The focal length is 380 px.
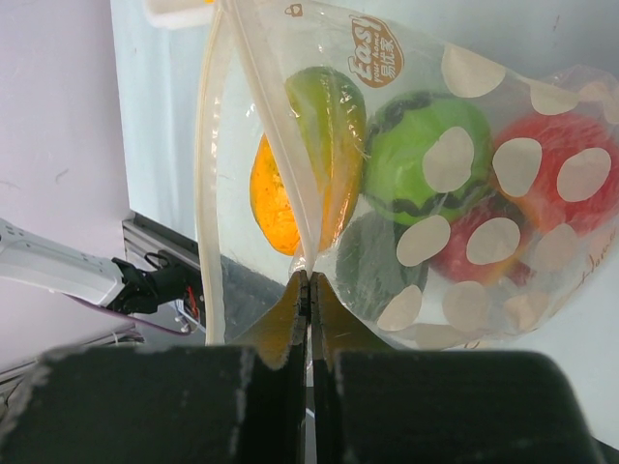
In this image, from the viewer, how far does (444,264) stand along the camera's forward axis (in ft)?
0.596

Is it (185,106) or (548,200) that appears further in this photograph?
(185,106)

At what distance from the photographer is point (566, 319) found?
0.284 meters

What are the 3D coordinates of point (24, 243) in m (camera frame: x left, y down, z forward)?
(0.365, 0.011, 0.471)

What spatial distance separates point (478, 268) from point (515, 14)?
205 millimetres

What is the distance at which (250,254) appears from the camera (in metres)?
0.572

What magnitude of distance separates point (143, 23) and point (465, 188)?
721 millimetres

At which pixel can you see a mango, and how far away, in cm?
[319, 126], 14.5 cm

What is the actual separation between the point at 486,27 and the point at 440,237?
0.210 metres

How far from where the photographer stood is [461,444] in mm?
29

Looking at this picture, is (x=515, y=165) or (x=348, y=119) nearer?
(x=348, y=119)

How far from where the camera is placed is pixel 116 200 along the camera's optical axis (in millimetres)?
886

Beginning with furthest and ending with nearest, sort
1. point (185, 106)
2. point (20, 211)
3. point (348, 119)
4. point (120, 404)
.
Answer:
point (20, 211) → point (185, 106) → point (348, 119) → point (120, 404)

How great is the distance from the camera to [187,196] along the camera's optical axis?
2.225 feet

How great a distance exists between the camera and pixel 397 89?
15.5 centimetres

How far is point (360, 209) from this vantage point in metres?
0.153

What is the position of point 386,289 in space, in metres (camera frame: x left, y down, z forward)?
(-0.033, 0.025, 0.171)

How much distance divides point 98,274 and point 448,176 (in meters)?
0.557

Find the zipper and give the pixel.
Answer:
(215, 174)
